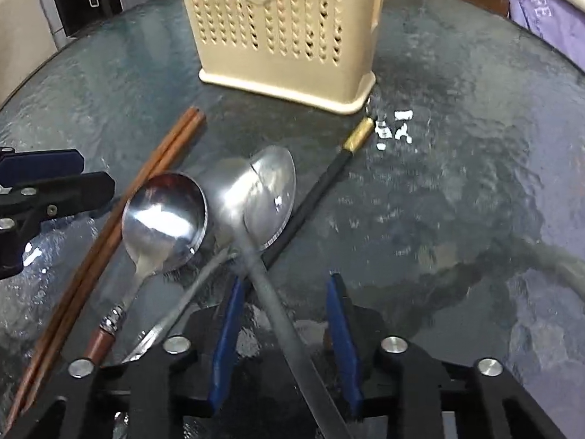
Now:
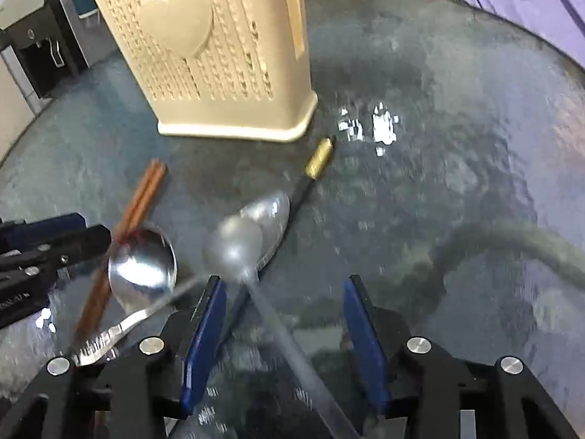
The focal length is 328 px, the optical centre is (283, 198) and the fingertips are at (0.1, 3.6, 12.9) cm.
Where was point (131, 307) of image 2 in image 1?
[145, 260]
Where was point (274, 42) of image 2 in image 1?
[355, 6]
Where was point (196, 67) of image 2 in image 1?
[262, 16]
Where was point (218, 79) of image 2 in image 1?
[283, 34]
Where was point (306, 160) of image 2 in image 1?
[346, 135]
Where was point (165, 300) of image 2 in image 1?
[184, 259]
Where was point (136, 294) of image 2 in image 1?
[153, 245]
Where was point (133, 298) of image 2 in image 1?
[148, 250]
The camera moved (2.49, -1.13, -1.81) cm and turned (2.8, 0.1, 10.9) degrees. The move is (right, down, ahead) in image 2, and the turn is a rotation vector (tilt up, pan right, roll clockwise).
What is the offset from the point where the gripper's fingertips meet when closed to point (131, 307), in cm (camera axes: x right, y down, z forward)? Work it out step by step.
Match in image 1: (145, 260)
Lens distortion: too large to triangulate
Depth by eye ≈ 15.9 cm
Right of the camera ≈ -8.3 cm
Down from the camera ≈ 6.0 cm
Offset = (right, down, depth) − fingertips = (-8.3, 6.0, 15.9) − (0.1, 3.6, 12.9) = (-8.4, 2.4, 3.0) cm
Between the fingers? no
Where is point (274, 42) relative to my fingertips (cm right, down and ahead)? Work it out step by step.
Match in image 1: (355, 6)
Lens distortion: too large to triangulate
Depth by eye ≈ 17.8 cm
Right of the camera ≈ -0.5 cm
Down from the camera ≈ -9.2 cm
Offset = (right, down, depth) − fingertips = (-0.5, -9.2, 17.8) − (0.1, 3.6, 12.9) = (-0.6, -12.8, 4.9) cm
Between the fingers? no
